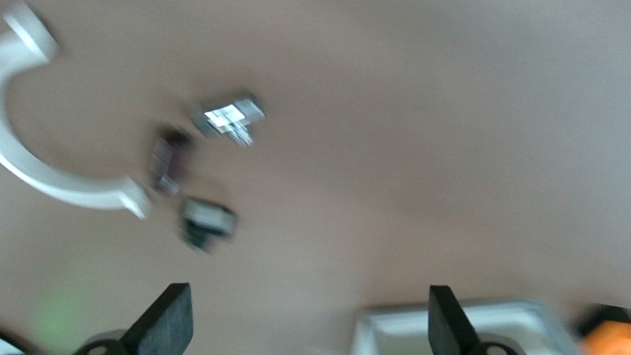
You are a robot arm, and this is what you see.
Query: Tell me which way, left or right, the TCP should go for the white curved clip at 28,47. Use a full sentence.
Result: For alignment with the white curved clip at 28,47, the direction of travel is left.
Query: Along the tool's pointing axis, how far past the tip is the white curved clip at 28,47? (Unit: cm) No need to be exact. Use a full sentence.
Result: The gripper's remaining advance to be level with the white curved clip at 28,47 is 17 cm.
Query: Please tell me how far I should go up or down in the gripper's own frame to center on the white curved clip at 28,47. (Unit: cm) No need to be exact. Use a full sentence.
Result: The gripper's vertical error to the white curved clip at 28,47, expressed in its own frame, is 13 cm up.
